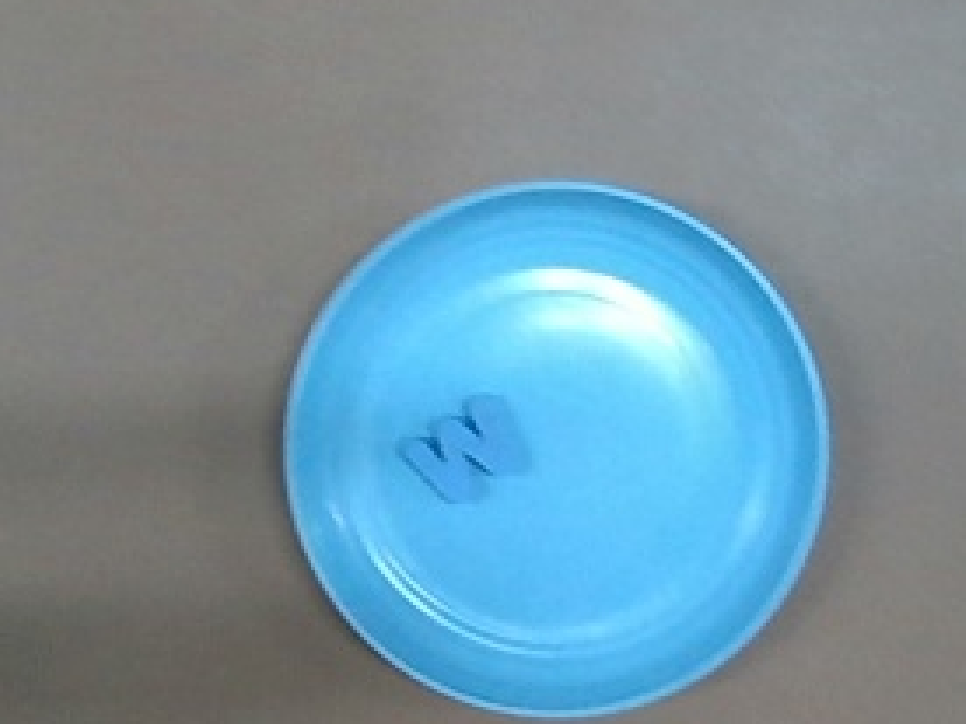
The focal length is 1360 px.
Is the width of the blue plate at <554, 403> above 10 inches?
no
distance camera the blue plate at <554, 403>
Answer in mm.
513 millimeters
